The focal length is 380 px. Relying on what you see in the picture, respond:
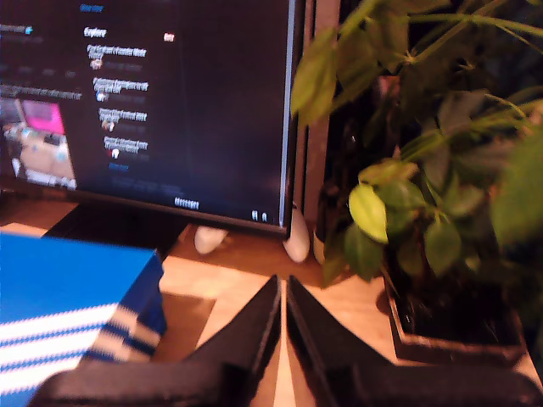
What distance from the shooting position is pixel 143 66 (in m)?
0.343

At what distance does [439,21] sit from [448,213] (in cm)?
18.5

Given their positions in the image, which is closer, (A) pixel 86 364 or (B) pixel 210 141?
(A) pixel 86 364

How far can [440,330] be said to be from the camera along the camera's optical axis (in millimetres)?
426

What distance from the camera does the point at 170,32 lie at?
1.054 feet

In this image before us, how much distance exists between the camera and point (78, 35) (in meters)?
0.345

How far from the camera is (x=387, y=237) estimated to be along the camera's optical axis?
33.4 cm

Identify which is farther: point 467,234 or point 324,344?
point 467,234

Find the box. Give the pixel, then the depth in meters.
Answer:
[69,306], 0.315 meters

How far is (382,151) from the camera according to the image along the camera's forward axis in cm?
43.6

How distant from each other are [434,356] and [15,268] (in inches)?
16.10

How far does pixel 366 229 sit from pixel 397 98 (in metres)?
0.154

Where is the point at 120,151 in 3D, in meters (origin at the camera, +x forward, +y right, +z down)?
(0.394, -0.158, -0.053)

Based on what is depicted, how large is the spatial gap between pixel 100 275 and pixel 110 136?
5.52 inches

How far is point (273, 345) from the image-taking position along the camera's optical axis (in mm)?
104

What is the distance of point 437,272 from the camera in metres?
0.305

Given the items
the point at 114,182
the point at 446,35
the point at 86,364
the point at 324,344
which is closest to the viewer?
the point at 324,344

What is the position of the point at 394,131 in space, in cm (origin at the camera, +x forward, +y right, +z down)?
(41.9, 12.7, -7.8)
